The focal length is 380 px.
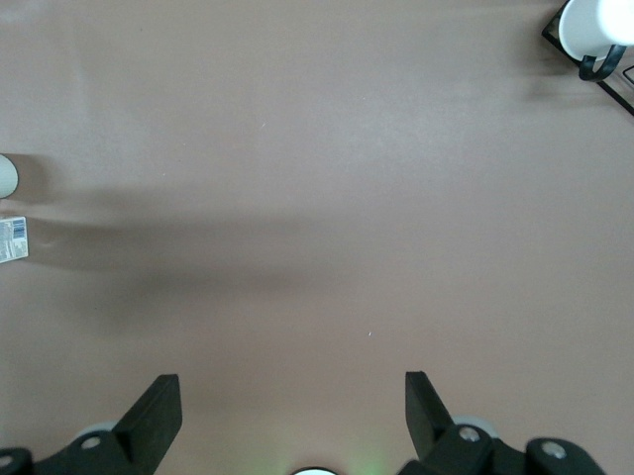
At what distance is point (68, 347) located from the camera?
70.5 cm

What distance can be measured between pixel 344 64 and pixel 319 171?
16.8 cm

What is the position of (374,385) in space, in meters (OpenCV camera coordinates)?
(0.101, 0.267, 0.695)

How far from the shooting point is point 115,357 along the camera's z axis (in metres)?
0.706

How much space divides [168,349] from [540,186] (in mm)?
699

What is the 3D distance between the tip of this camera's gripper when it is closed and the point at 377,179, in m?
0.497

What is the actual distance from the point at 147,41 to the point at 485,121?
0.545 m

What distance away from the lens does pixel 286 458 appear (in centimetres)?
73.4

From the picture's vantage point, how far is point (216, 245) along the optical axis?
656 mm

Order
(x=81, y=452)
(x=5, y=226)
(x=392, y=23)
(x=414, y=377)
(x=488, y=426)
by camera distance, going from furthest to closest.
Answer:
(x=488, y=426), (x=5, y=226), (x=392, y=23), (x=414, y=377), (x=81, y=452)

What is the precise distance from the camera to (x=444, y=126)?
23.72 inches

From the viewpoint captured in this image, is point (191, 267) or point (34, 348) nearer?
point (191, 267)

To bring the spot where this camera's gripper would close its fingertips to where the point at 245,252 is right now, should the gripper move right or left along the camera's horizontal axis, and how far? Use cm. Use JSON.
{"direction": "left", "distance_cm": 11.6}

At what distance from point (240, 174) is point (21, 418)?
0.648m

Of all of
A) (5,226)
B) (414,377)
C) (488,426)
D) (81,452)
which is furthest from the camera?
(488,426)

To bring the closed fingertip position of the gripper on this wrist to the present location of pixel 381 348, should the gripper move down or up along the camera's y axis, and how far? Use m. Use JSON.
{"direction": "down", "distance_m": 0.136}

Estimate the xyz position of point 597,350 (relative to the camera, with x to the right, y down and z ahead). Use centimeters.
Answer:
(48.8, 19.6, 66.5)

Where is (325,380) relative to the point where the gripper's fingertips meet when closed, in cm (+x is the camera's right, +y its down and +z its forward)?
(2.2, 19.8, 53.4)

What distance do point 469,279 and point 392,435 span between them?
0.329m

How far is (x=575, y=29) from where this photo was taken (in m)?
0.487

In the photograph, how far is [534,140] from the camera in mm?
601

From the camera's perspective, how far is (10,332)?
2.309 feet

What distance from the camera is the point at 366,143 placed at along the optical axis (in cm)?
61.3

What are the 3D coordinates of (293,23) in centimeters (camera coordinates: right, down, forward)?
(-3.9, -33.0, 58.1)

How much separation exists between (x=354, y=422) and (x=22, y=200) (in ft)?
2.326

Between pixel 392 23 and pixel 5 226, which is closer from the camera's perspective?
pixel 392 23
